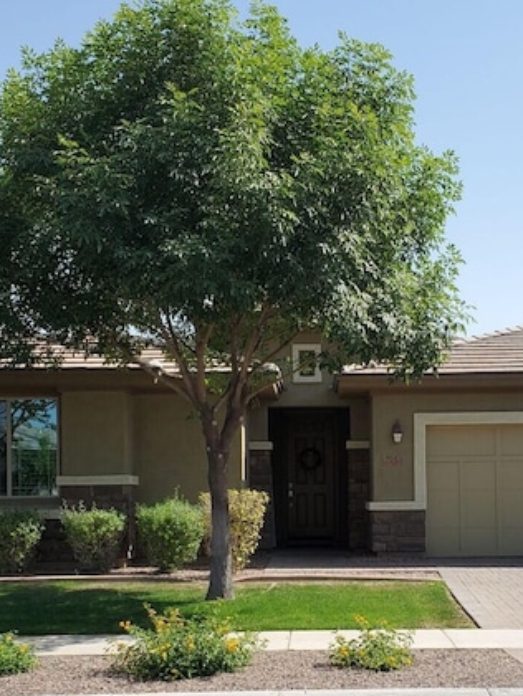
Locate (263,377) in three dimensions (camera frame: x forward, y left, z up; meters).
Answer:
(15.20, -0.04, -0.44)

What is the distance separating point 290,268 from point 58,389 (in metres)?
8.77

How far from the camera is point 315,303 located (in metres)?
11.5

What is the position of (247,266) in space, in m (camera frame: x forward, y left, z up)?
(11.23, 0.14, 0.85)

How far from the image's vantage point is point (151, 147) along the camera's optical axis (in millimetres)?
11383

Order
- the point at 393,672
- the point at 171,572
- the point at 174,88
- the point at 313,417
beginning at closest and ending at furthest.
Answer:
the point at 393,672, the point at 174,88, the point at 171,572, the point at 313,417

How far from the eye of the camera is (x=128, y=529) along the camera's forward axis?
18467mm

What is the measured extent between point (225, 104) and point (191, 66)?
742mm

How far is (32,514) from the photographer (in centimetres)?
1781

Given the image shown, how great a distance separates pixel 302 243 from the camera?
11.3 meters

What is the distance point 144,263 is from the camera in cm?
1113

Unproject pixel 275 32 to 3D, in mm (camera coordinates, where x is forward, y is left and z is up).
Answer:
(12593, -185, 3624)

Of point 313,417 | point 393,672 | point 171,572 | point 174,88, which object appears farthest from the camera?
point 313,417

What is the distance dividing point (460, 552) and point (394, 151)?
902 cm

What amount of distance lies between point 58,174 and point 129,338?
10.3 feet

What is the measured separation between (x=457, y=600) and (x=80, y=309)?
20.8 ft

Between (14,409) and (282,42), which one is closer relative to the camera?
(282,42)

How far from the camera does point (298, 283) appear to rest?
11154mm

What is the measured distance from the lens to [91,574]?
17.1 meters

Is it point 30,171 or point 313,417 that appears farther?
point 313,417

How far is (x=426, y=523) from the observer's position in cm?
1854

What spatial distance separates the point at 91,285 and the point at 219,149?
2.42 meters

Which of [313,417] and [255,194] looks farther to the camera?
[313,417]
